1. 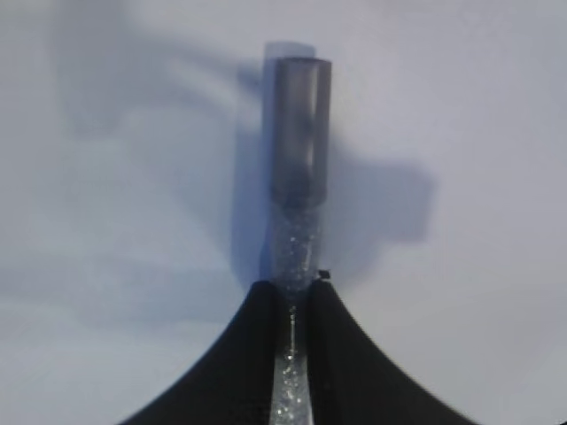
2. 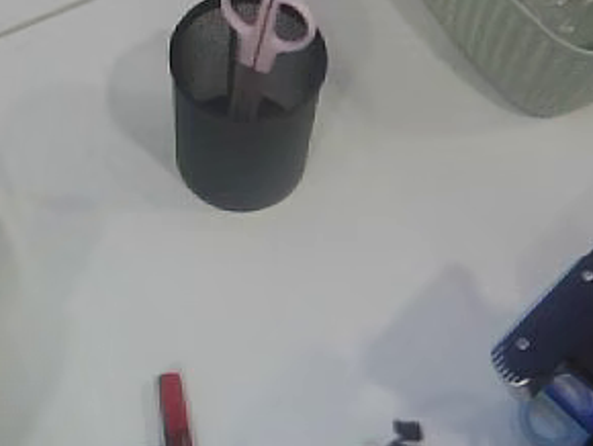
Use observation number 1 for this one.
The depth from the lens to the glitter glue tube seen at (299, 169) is 108 mm.
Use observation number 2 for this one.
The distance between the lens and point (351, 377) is 561 mm.
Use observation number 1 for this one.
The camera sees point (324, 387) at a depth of 83 mm.
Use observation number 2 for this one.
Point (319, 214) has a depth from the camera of 606 mm.
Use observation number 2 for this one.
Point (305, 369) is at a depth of 561 mm.
